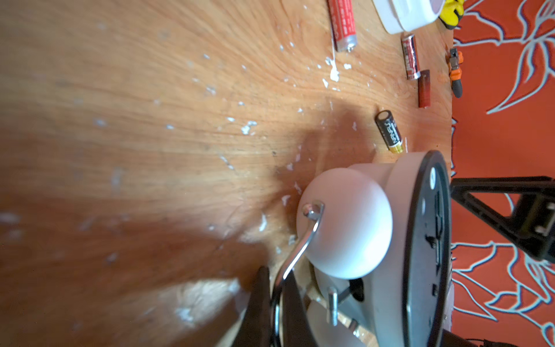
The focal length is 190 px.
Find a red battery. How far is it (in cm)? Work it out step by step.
Location: (342, 16)
Edges: (332, 26), (354, 23)
Apparent size = √((354 − 332)² + (26 − 23)²) = 22 px
True size ≈ 1.4 cm
Depth = focal length × true size ÷ apparent size = 190 × 1.4 ÷ 22 = 12.1 cm
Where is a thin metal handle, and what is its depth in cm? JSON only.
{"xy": [313, 210], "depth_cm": 8.9}
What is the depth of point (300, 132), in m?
0.12
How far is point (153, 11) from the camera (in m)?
0.07
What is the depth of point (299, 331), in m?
0.06
